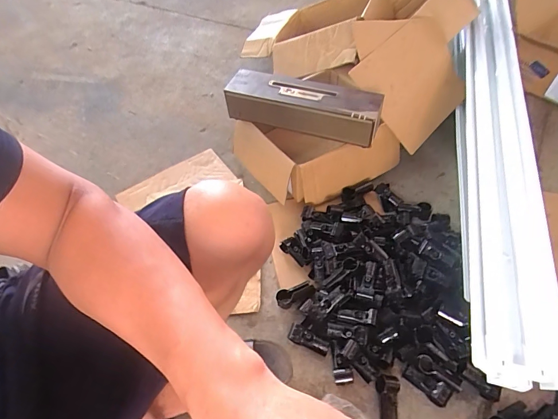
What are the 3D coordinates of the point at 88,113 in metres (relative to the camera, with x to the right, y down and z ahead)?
(-0.710, -0.355, 1.325)

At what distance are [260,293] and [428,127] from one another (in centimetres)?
61.7

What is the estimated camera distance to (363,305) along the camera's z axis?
26.98 inches

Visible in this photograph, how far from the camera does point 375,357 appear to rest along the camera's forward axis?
0.65m

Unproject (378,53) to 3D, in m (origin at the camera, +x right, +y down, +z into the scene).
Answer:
(0.256, -0.401, 0.905)

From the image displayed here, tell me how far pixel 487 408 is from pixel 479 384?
0.04 metres

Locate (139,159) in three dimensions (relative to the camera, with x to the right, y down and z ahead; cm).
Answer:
(-44.3, -15.7, 112.6)

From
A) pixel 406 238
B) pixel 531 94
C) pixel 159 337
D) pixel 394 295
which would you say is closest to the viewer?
pixel 159 337

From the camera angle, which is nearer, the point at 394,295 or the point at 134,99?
the point at 394,295

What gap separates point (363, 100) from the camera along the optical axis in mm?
827

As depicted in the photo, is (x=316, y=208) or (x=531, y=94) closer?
(x=316, y=208)

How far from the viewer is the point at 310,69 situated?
3.904 ft

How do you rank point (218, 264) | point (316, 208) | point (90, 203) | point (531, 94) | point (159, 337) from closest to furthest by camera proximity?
point (159, 337), point (90, 203), point (218, 264), point (316, 208), point (531, 94)

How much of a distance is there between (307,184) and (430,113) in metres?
0.39

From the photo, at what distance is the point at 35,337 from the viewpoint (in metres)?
0.38

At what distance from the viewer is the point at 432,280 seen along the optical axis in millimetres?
693

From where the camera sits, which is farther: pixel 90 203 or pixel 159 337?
pixel 90 203

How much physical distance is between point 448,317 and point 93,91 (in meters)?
1.46

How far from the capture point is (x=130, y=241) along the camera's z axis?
1.006ft

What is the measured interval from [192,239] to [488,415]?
606 mm

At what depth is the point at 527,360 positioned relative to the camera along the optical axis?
0.48 meters

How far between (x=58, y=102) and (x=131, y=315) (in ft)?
4.73

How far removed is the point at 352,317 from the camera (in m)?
0.68
